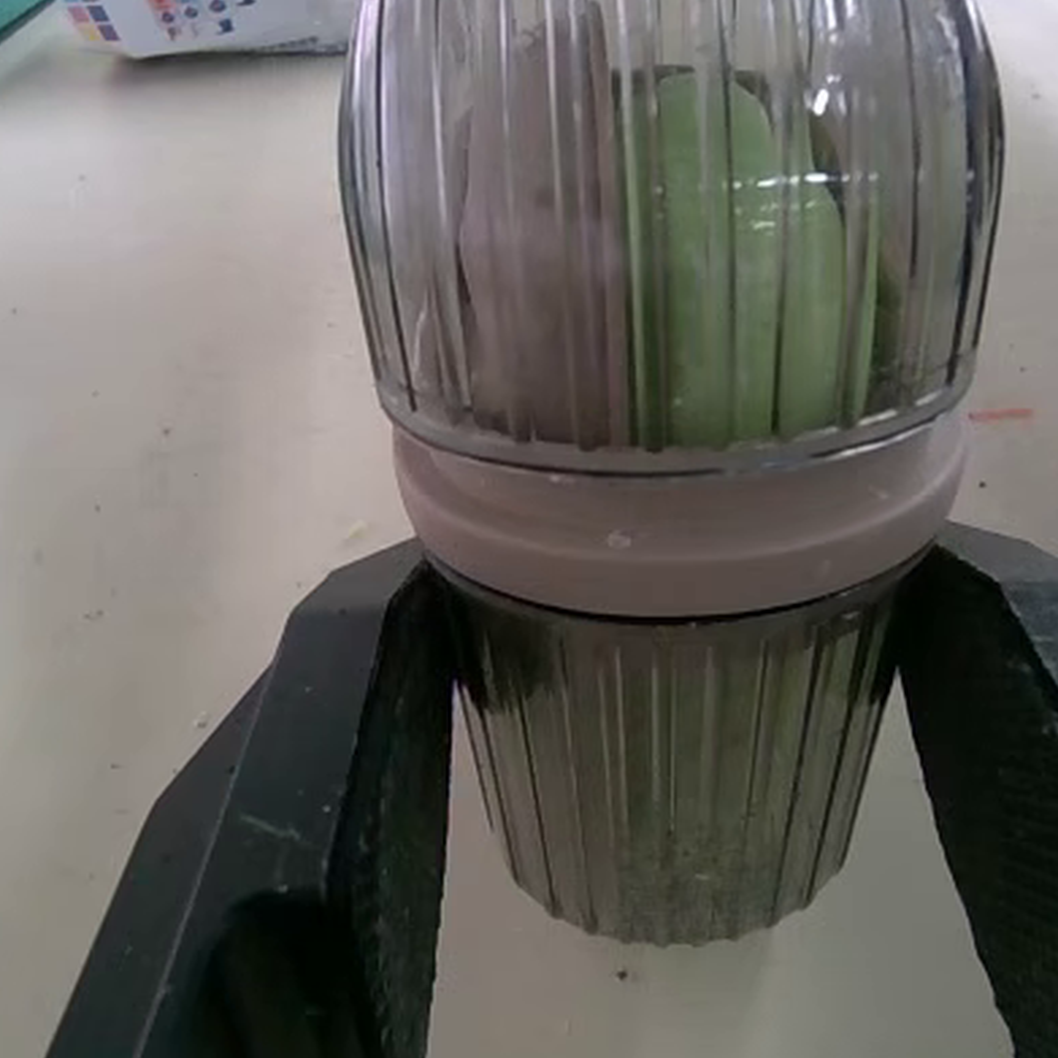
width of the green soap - 14 mm.
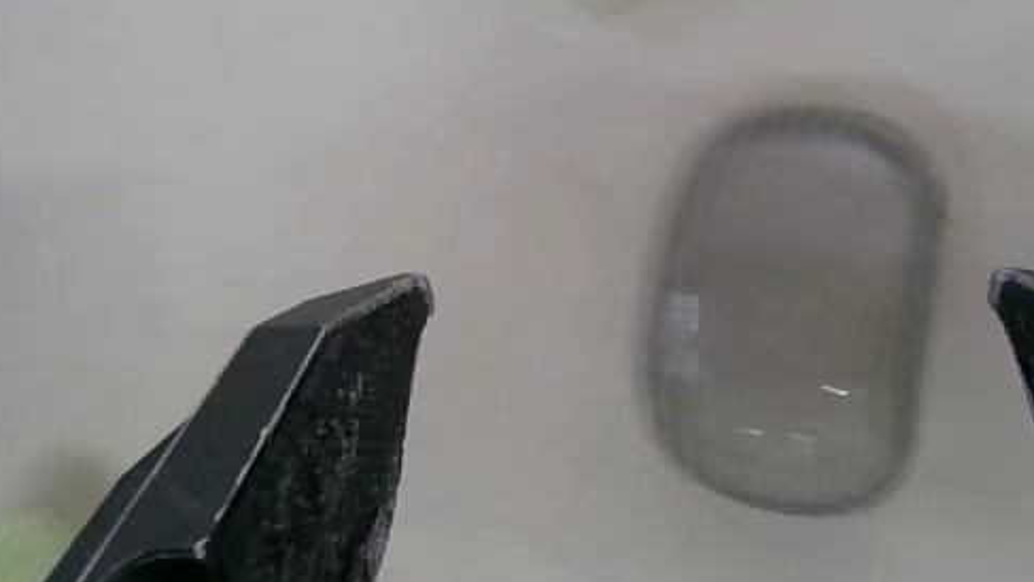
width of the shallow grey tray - 48 mm.
